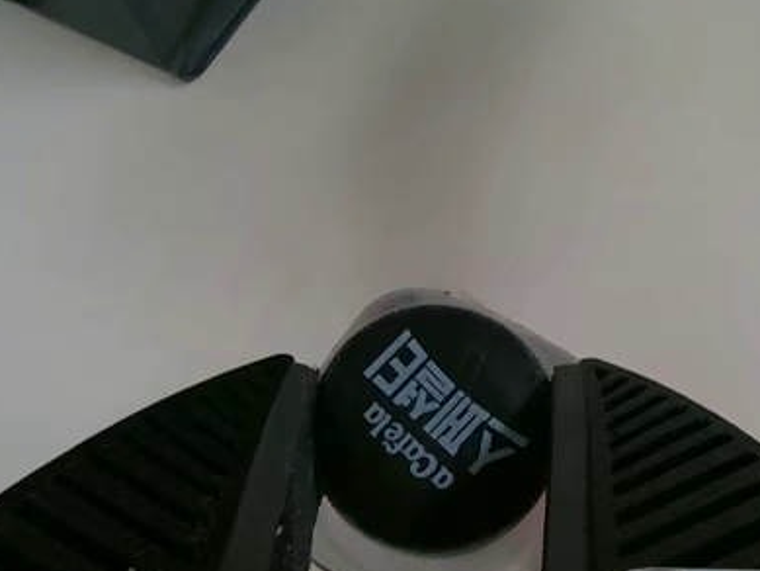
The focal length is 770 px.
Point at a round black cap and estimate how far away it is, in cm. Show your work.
Pixel: (434, 397)
Opposite edges: (431, 306), (431, 552)
Size in pixels = 552 − 306 = 246 px
True size ≈ 3.8 cm
Depth = focal length × true size / size in pixels = 770 × 3.8 / 246 = 11.9 cm
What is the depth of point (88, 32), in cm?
41.9
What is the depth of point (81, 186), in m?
0.395
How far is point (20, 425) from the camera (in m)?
0.355
